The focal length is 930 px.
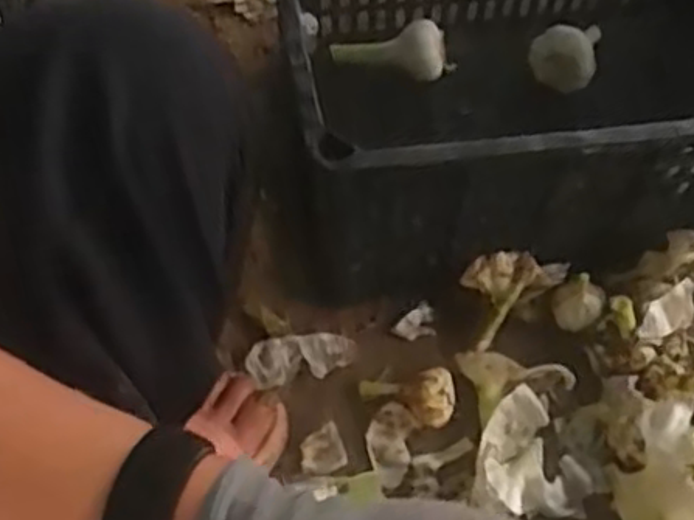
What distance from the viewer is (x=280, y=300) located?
82.2 centimetres

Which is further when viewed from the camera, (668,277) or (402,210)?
(668,277)

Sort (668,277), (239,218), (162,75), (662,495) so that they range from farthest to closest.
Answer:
(668,277) → (662,495) → (239,218) → (162,75)

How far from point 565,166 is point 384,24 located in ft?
1.139

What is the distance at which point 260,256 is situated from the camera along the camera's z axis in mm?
844

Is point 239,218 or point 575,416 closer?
point 239,218

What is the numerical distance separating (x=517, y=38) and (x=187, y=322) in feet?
2.368

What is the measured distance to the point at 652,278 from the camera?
32.15 inches

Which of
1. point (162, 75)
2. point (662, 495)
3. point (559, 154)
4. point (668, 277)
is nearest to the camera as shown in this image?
point (162, 75)

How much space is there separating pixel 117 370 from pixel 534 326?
52.3 cm

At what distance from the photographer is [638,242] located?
820mm

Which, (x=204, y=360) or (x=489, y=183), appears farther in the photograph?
(x=489, y=183)

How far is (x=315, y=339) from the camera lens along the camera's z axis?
799 mm

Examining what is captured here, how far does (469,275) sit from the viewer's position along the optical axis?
0.804 meters

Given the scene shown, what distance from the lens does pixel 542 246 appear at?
79.5cm

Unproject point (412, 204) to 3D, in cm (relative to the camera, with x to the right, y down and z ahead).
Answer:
(4.9, -4.2, 68.9)

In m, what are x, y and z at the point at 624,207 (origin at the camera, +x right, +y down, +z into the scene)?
(0.231, -0.044, 0.756)

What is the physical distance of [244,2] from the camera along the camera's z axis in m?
0.995

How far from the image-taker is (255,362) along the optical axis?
79.1cm

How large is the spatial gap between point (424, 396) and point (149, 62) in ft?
1.466

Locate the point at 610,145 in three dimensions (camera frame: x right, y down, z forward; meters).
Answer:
(0.186, -0.081, 0.641)

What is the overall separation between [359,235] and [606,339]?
0.235m

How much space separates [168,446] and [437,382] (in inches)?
18.06
